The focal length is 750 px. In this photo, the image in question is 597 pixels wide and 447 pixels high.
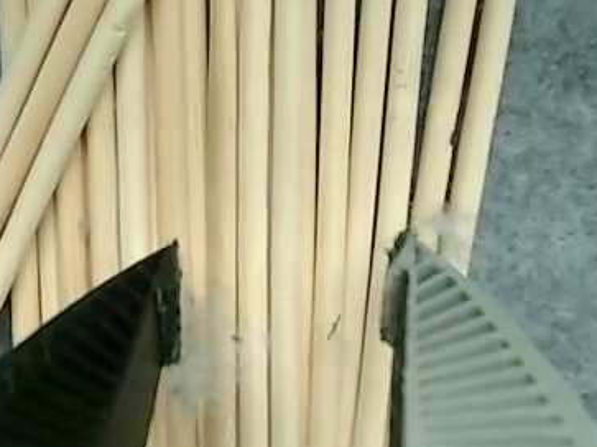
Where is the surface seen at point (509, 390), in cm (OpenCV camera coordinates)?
(2.5, 2.0, 9.7)

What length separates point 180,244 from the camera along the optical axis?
132 millimetres

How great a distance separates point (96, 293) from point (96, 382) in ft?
0.063

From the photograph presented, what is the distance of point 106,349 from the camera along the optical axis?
0.345 feet

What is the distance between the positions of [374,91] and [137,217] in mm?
47

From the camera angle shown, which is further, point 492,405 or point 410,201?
point 410,201

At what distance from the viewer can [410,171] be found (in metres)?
0.135

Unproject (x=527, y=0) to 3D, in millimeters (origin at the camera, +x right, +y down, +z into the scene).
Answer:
(40, -40, 136)

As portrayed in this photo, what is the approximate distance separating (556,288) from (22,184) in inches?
3.94

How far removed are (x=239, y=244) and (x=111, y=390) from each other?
0.041m

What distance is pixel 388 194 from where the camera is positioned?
0.445ft

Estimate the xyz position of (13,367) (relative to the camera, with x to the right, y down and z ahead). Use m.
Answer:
(-0.038, 0.019, 0.099)

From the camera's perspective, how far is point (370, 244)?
0.138 meters

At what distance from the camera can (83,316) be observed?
109 mm

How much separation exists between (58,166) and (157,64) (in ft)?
0.079

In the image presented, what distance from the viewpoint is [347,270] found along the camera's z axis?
0.136 m

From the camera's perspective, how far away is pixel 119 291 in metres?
0.116

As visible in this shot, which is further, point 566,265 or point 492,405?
point 566,265

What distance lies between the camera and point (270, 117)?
0.422 ft

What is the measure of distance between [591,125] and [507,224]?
0.91 inches
